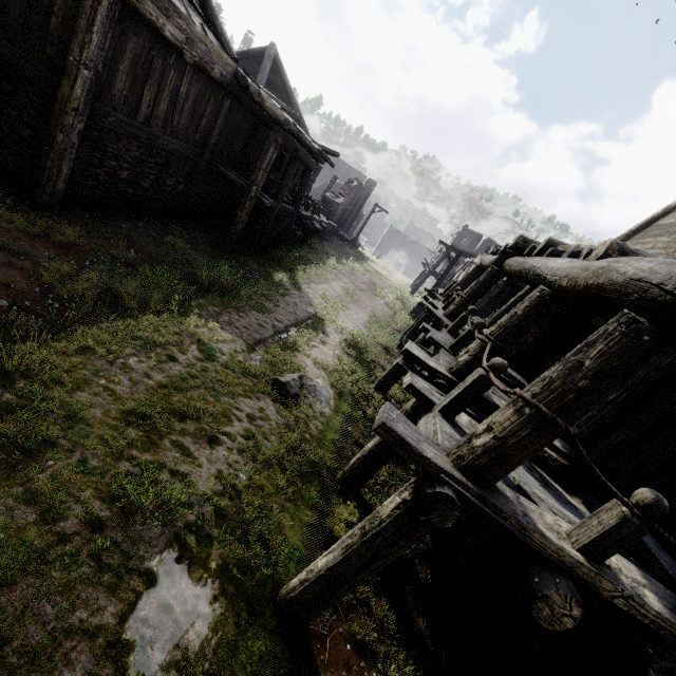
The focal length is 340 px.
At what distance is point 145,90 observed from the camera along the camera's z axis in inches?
339

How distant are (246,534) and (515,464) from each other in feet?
10.6

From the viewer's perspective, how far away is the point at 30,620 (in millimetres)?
2604

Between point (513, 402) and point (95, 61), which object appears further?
point (95, 61)

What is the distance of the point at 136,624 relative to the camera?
2.90 meters

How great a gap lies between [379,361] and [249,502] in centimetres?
825

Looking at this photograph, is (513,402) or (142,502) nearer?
(513,402)

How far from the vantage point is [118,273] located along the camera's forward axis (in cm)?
746

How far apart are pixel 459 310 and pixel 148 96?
32.2ft

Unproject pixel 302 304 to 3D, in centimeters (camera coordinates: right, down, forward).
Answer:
(-126, -119, 1204)

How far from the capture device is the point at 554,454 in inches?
176

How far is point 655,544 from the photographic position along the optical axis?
3.96 metres

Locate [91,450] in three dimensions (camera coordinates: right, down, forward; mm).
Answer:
(-2877, 1312, 3943)

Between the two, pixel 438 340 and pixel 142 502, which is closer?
pixel 142 502

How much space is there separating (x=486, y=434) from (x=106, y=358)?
5.35m

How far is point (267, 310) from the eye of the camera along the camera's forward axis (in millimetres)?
9703

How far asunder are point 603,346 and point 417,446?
5.14 feet

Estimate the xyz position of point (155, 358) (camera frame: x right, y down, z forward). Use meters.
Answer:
(-3.11, 0.35, 5.78)

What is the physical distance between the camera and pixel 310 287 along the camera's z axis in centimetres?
1402

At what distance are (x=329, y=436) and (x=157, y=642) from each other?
4181mm

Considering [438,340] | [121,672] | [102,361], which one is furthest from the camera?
[438,340]

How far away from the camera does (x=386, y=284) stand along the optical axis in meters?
25.3

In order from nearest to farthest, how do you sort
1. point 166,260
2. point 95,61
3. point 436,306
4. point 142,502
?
point 142,502 → point 95,61 → point 166,260 → point 436,306
